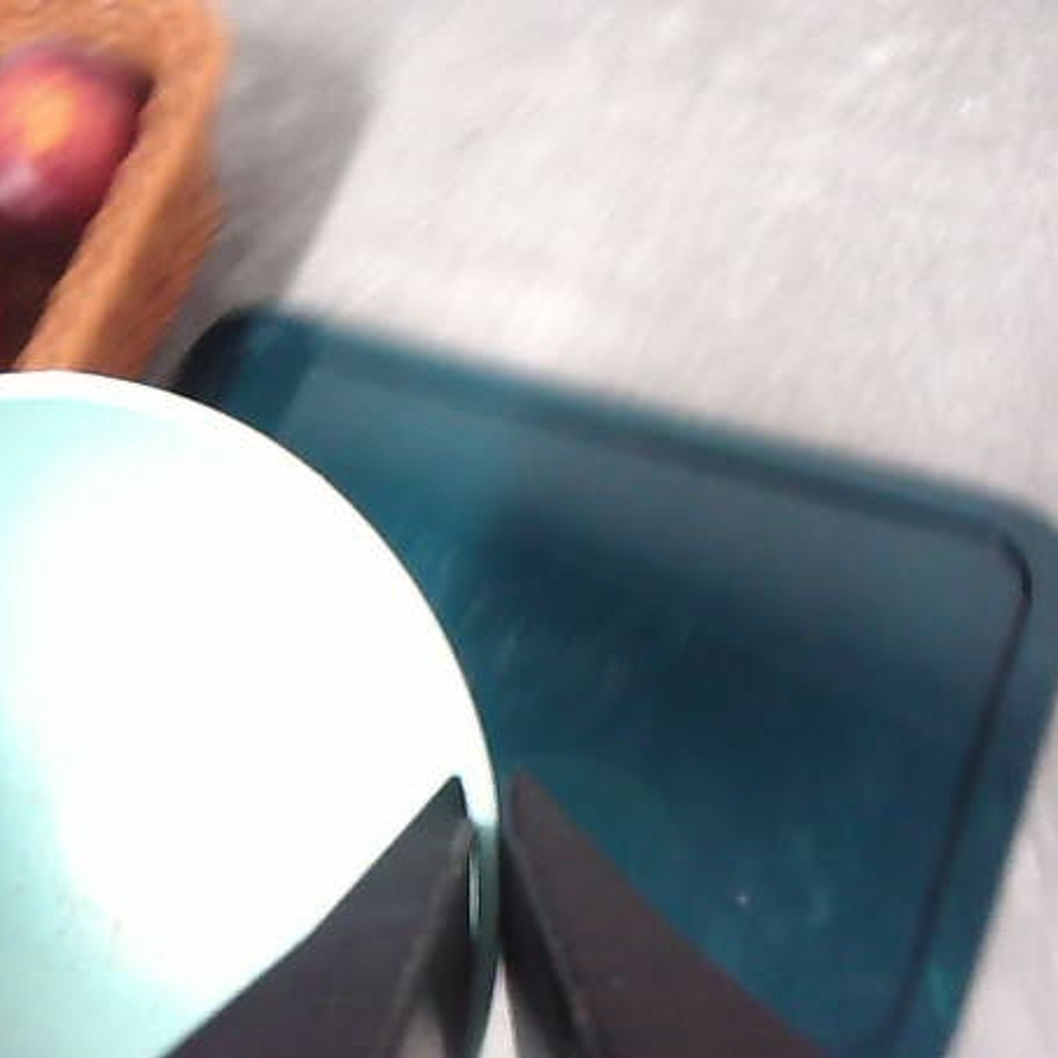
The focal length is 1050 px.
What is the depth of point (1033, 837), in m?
0.258
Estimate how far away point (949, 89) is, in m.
0.318
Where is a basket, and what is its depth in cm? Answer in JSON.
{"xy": [99, 316], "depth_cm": 28.3}
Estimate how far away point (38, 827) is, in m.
0.151
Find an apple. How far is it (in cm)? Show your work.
Position in the image: (47, 129)
Endpoints: (7, 232), (75, 50)
Apparent size = sqrt((75 - 7)**2 + (232 - 50)**2) = 194 px
Physical size ~ 5.5 cm
Distance from the camera = focal length * physical size / apparent size = 1050 * 5.5 / 194 = 29.8 cm
